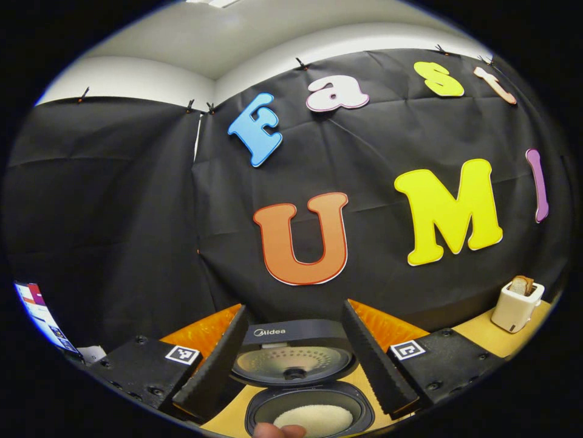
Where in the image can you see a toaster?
(516,304)

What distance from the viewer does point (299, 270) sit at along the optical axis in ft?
1.80

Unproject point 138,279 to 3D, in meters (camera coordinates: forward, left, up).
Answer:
(0.485, 0.546, -0.240)

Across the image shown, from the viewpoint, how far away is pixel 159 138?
648 mm

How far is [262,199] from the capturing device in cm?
64.7

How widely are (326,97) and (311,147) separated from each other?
0.820 ft

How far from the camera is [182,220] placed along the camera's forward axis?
2.206 ft

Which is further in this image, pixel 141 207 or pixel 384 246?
pixel 141 207

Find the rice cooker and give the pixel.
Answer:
[306, 399]

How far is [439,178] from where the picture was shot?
1.291 feet

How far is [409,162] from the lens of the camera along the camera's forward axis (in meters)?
0.44

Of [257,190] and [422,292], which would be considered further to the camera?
[257,190]

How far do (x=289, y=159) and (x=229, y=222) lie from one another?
326mm

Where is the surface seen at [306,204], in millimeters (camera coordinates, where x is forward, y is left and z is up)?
(579, -45, 49)

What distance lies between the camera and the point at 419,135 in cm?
41.7

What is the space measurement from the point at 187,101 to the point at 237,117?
1.516 feet

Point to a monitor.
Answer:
[42, 314]

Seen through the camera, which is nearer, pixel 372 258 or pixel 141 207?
pixel 372 258

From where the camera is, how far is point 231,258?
24.54 inches

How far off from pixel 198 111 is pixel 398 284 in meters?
1.30
